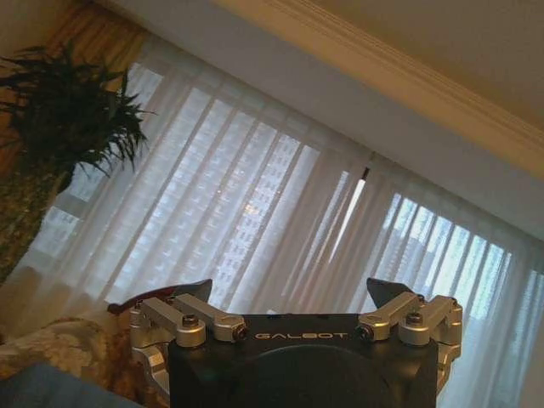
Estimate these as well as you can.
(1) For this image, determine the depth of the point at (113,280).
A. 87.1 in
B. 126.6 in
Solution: A
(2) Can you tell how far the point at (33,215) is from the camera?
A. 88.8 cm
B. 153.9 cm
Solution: B
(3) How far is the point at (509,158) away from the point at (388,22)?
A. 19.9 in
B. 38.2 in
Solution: B
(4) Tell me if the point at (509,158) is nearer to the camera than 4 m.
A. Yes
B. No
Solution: A
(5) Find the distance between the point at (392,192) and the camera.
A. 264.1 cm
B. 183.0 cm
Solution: A
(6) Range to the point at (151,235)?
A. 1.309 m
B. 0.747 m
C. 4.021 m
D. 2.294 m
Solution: D
